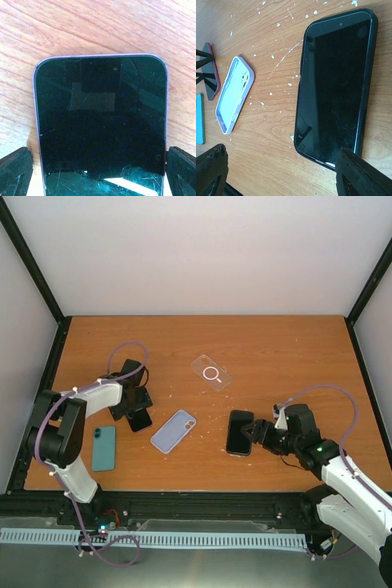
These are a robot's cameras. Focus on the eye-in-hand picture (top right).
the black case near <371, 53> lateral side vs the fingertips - right
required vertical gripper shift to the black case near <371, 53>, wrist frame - 0.045 metres up
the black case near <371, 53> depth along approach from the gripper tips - 0.065 metres
